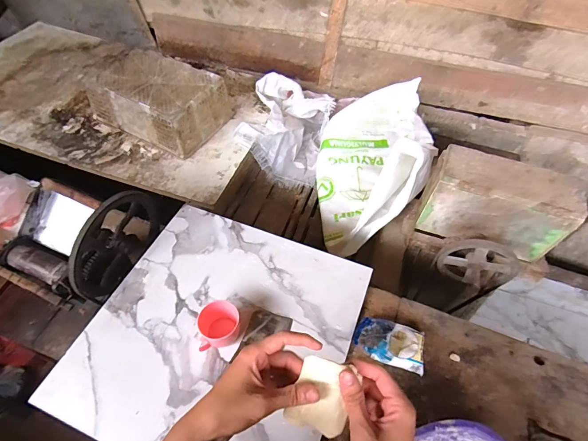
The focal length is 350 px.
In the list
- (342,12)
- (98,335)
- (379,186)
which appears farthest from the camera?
(342,12)

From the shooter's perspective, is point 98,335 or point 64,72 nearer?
point 98,335

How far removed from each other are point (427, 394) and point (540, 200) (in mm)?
557

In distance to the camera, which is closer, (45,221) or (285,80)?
(45,221)

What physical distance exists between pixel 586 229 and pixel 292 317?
1.678 metres

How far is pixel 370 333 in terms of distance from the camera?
2.283ft

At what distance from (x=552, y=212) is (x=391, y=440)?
800mm

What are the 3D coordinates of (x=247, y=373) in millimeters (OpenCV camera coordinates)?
(-48, 159, 366)

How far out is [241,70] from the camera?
169.3 centimetres

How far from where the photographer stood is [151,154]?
1.302 meters

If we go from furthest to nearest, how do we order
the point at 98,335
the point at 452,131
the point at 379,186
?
the point at 452,131, the point at 379,186, the point at 98,335

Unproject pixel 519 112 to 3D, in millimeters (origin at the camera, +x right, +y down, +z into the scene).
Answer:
(987, -472, 1538)

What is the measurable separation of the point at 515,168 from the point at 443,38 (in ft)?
2.405

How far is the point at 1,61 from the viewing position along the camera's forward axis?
160.0cm

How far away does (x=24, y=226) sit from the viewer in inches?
31.85

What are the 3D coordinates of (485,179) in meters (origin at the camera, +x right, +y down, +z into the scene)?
(0.489, -0.104, 0.900)

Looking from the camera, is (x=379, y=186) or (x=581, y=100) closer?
(x=379, y=186)

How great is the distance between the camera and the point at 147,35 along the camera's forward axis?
1.704m

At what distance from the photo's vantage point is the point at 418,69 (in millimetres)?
1494

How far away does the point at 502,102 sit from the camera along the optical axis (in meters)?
1.533

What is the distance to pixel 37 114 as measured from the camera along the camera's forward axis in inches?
55.44

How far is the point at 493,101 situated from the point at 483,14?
388mm

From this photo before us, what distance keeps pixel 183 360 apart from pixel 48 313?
0.520 meters
